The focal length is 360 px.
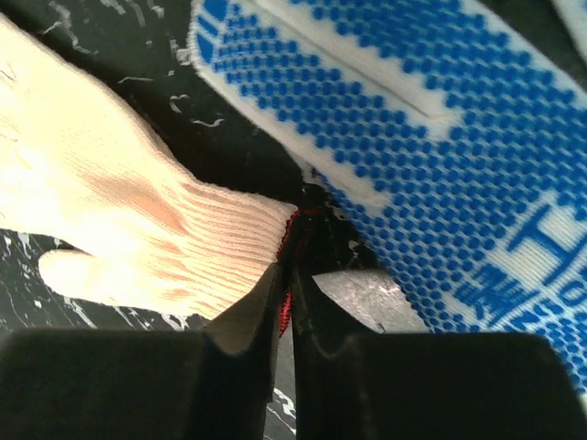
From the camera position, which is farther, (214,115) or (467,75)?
(214,115)

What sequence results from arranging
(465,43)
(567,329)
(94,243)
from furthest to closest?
(94,243)
(567,329)
(465,43)

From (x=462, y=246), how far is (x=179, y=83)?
0.372 ft

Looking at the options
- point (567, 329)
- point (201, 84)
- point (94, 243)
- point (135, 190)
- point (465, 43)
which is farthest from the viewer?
point (94, 243)

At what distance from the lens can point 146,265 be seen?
0.167 m

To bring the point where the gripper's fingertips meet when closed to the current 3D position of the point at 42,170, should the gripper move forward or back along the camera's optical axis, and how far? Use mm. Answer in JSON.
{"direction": "forward", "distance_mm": 20}

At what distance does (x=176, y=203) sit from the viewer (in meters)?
0.147

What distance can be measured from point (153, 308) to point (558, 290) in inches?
6.57

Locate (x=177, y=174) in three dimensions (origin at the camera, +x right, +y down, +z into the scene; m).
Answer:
(-0.046, -0.019, 0.141)

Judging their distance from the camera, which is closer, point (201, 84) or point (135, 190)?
point (201, 84)

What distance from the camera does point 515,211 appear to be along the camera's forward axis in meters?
0.098

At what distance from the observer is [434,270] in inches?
4.25

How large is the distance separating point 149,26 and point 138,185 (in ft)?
0.203

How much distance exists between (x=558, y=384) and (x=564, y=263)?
87 millimetres

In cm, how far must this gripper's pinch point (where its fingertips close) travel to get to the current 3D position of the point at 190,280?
4.6

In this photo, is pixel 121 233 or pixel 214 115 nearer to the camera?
pixel 214 115

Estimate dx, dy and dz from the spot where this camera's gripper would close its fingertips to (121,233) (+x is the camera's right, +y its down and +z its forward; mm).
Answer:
(-76, -15, 13)

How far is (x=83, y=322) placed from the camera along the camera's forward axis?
232 millimetres

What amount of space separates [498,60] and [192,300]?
5.77 inches

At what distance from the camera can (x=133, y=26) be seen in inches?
5.15

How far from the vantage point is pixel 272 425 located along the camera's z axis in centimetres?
6.9

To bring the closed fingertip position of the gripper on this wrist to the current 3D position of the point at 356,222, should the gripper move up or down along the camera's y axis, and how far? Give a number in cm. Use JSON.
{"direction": "up", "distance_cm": 2.0}

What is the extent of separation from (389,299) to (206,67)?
107 mm

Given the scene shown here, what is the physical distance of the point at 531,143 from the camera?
9.2 cm

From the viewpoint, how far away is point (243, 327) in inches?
3.22

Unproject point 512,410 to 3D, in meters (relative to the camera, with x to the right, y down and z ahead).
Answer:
(0.018, 0.015, 0.029)

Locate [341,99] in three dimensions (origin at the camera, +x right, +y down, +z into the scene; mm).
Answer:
(13, -34, 99)
